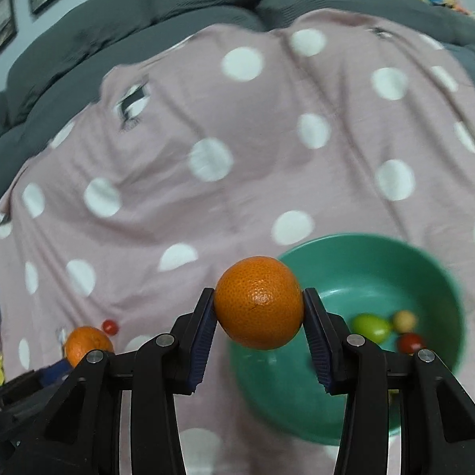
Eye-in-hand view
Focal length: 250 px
Since the orange fruit at pixel column 257, row 294 won't move, the small red tomato at pixel column 410, row 343 must go to the left in the image to meet it.
Against the orange fruit at pixel column 257, row 294, in depth from the camera, the green bowl at pixel column 359, row 273 is farther.
Horizontal move in the image needed to bring the green bowl at pixel column 359, row 273 to the orange fruit at pixel column 257, row 294: left.
toward the small red tomato at pixel column 410, row 343, the camera-relative depth direction for the orange fruit at pixel column 257, row 294: farther
